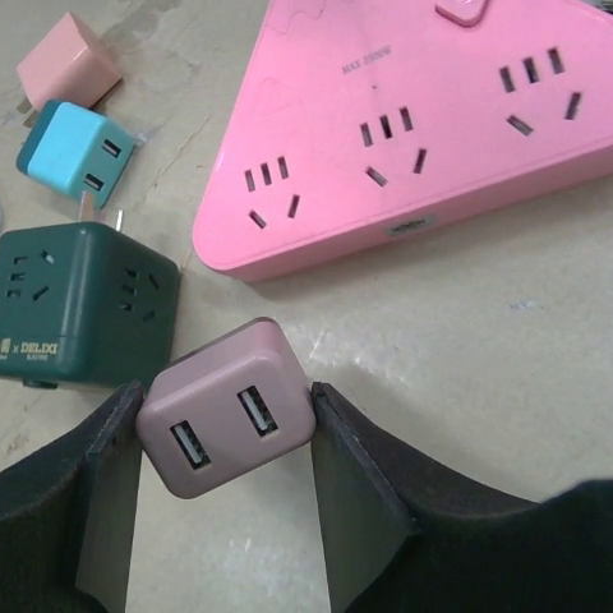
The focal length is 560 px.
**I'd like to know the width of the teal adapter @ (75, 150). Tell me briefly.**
Roughly 48 mm.

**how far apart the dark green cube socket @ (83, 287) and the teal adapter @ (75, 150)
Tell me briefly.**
The distance is about 96 mm.

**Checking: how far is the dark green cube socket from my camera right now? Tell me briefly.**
About 189 mm.

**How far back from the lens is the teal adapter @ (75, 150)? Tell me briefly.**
I'd estimate 254 mm.

